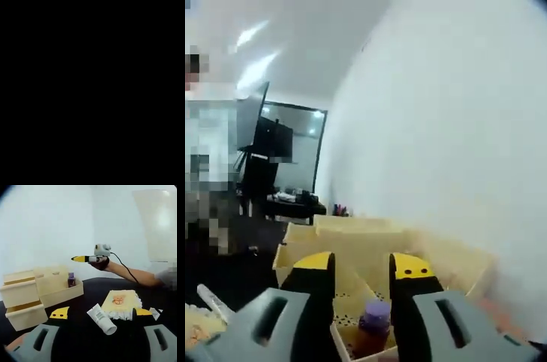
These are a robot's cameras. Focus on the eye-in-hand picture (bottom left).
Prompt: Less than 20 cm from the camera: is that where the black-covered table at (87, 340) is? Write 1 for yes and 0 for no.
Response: 1

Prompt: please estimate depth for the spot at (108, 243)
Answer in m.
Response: 0.640 m

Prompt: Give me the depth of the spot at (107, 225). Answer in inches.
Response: 24.1 in

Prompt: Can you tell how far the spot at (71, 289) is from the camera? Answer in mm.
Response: 326 mm

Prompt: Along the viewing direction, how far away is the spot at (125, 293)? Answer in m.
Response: 0.275 m

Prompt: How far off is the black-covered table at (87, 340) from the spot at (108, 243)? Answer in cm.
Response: 68.3 cm

